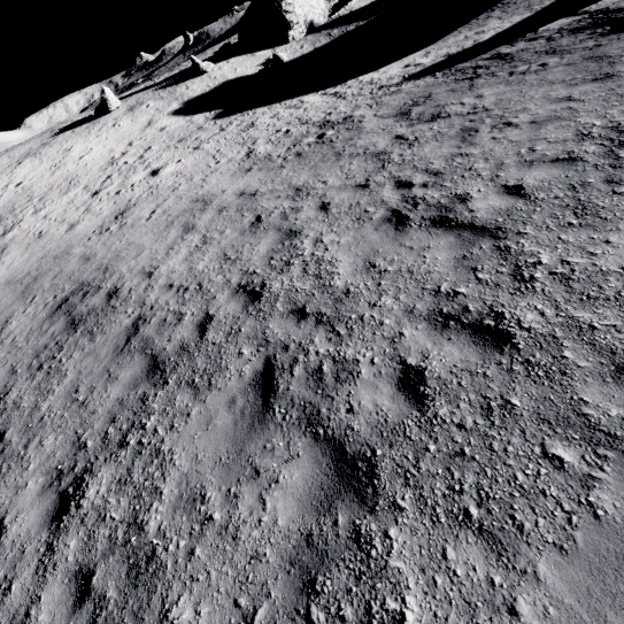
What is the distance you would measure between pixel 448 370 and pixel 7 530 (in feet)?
19.8

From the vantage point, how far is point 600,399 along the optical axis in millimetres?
3209

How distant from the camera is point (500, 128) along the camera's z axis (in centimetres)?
843

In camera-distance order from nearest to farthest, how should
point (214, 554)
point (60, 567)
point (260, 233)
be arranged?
1. point (214, 554)
2. point (60, 567)
3. point (260, 233)

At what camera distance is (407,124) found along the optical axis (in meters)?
11.6

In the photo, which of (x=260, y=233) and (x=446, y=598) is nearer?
(x=446, y=598)

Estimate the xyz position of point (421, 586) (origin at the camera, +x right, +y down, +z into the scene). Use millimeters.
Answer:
(814, 2050, 2795)

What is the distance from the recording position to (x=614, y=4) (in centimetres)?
1347

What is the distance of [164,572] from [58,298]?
9468mm

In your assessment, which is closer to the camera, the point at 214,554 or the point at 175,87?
the point at 214,554

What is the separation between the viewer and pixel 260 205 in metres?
10.5

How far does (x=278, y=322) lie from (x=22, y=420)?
5122mm

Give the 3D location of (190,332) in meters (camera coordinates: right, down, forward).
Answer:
(-2.25, 0.38, 6.76)

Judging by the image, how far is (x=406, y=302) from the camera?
5112 mm

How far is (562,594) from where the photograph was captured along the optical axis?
2467mm

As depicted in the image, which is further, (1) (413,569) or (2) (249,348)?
(2) (249,348)

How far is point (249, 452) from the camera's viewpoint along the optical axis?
4.32 metres

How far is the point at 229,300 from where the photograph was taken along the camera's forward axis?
7.06 metres

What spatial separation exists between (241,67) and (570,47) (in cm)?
3052

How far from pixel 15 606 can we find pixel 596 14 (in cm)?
2172

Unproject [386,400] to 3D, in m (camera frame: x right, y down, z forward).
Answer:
(0.82, 0.97, 4.09)

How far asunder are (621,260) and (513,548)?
3407 millimetres

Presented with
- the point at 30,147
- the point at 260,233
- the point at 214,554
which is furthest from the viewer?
the point at 30,147
